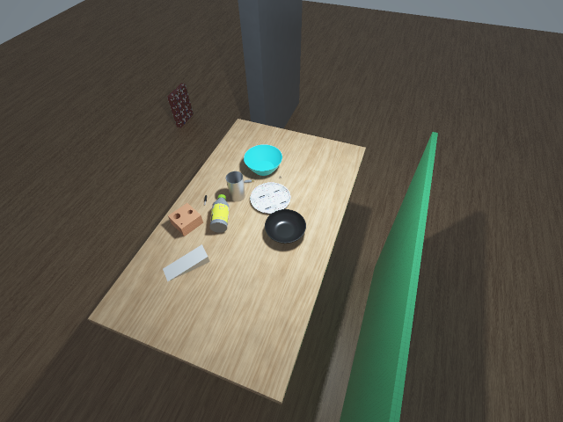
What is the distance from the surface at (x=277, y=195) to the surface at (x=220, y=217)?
24.9 centimeters
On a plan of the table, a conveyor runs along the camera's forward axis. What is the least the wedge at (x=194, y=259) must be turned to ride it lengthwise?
62 degrees
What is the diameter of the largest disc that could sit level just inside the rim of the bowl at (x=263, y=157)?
14.9 centimeters
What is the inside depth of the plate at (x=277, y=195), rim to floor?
1.0 centimeters
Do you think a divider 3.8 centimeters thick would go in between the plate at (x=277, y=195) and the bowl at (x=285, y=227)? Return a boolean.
false
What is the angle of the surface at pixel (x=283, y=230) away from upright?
90 degrees
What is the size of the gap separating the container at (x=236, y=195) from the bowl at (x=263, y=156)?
7.1 centimeters
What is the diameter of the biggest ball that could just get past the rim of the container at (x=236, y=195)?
5.9 centimeters
